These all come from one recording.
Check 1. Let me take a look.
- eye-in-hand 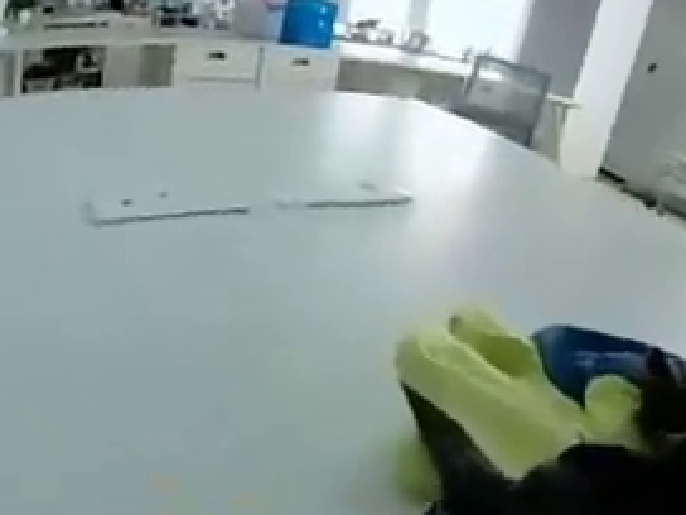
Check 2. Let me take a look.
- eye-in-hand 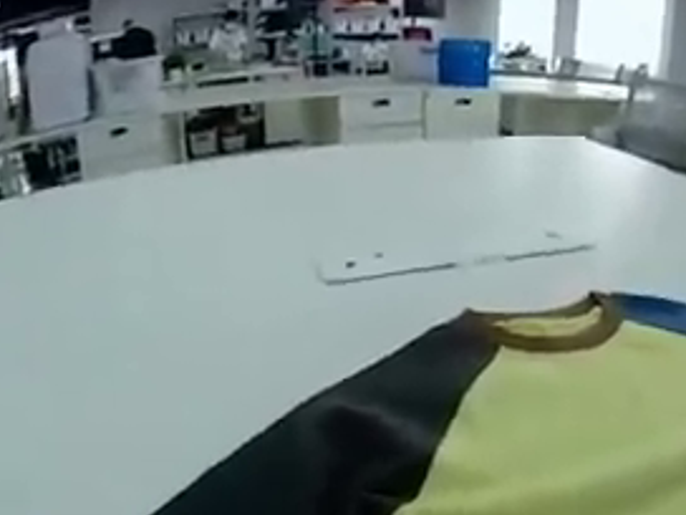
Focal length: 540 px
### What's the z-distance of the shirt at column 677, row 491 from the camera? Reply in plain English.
21.5 cm from the camera.

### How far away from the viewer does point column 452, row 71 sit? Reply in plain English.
Around 259.2 cm.

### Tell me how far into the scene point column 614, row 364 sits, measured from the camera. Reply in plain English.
The depth is 32.5 cm.

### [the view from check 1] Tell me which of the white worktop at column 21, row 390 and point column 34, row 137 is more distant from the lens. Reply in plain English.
point column 34, row 137

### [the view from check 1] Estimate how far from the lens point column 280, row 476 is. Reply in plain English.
19.5 cm or so.

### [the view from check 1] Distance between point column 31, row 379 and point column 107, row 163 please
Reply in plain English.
Estimated: 33.1 cm.

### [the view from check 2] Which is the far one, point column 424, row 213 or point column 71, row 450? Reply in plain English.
Point column 424, row 213 is farther.

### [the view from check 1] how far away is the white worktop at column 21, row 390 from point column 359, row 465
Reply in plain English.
Roughly 16.1 cm.

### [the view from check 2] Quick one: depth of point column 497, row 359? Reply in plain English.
Approximately 34.5 cm.

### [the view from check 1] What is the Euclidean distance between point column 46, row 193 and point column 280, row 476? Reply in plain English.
roughly 35.4 cm

